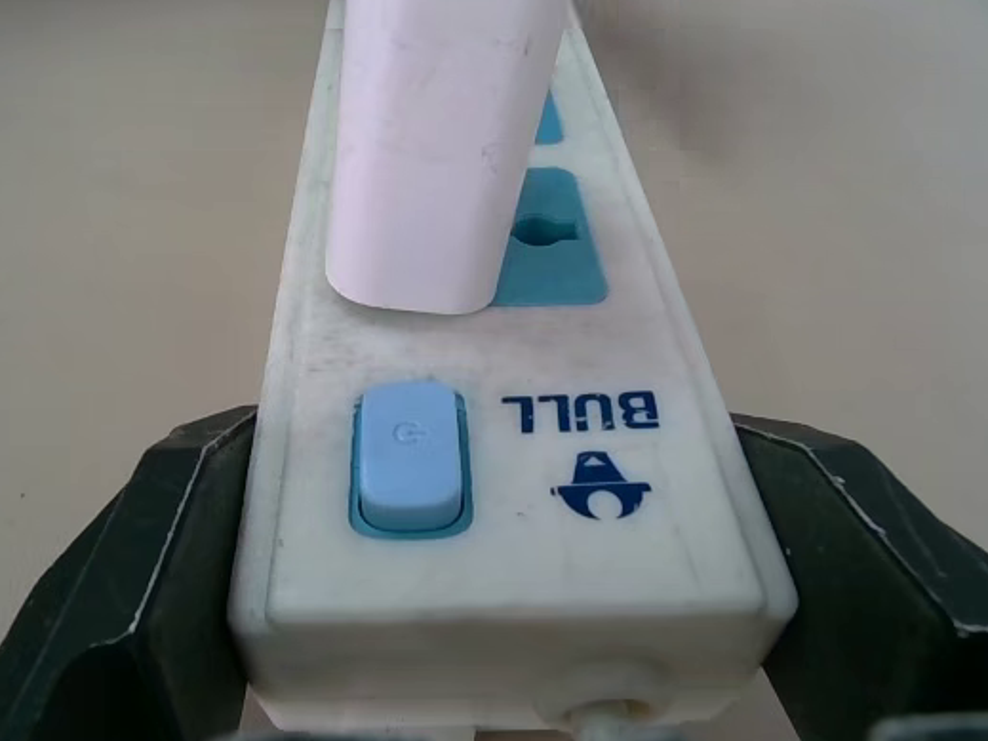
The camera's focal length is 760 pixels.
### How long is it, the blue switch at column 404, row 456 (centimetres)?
1.8 cm

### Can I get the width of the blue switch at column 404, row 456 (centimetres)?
1.2 cm

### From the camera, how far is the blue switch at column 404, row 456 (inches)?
3.1 in

